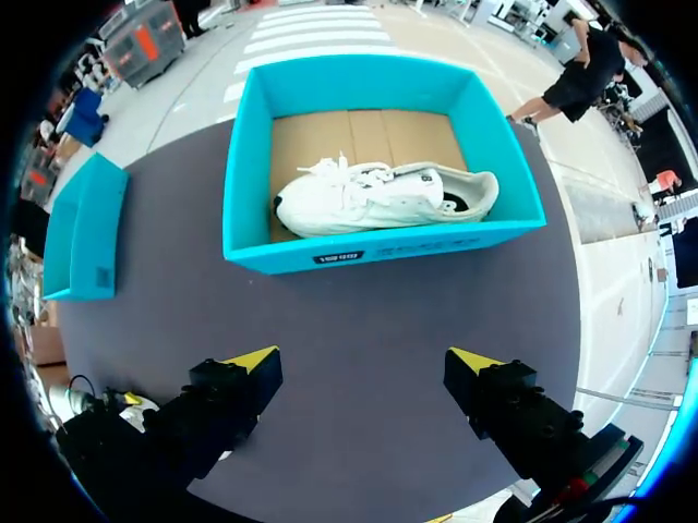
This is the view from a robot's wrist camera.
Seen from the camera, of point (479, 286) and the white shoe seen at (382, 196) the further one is point (479, 286).
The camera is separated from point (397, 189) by 0.250 meters.
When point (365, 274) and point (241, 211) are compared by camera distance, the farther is point (365, 274).
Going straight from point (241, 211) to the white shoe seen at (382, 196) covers 0.155 meters.
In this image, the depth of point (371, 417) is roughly 0.306 meters.
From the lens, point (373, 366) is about 0.317 meters away.
